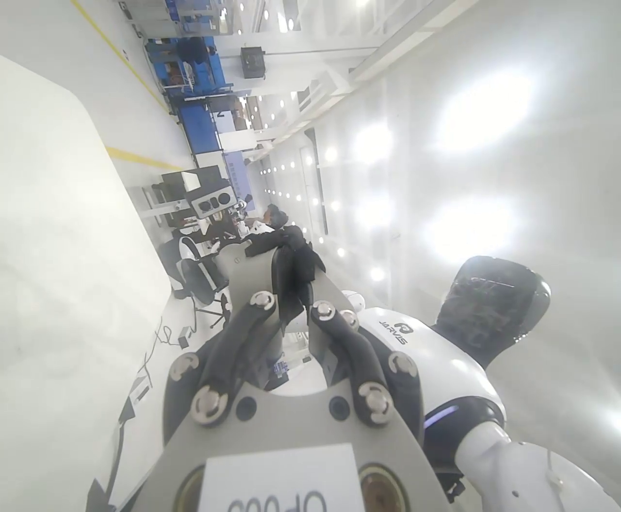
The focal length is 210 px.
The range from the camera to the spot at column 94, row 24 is 97 in.
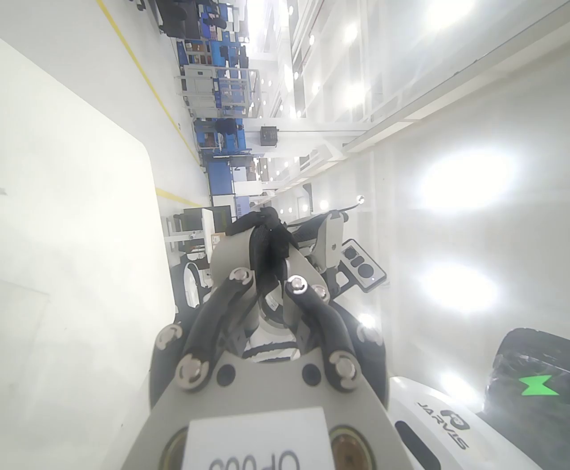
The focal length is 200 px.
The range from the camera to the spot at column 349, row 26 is 166 in.
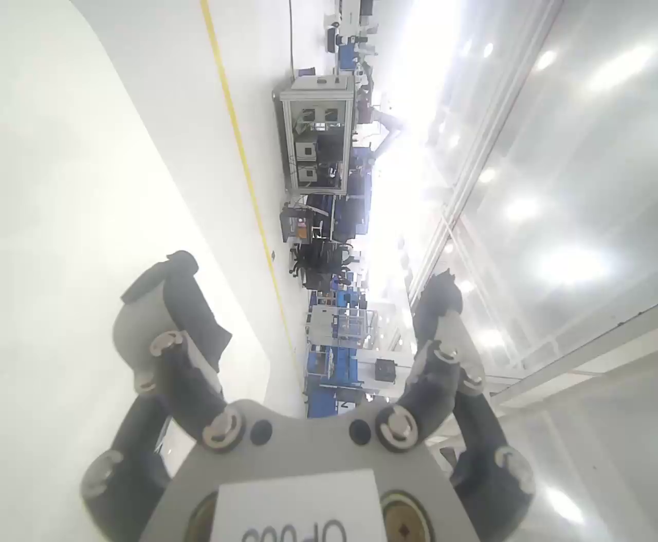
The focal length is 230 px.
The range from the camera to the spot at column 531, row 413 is 178 in.
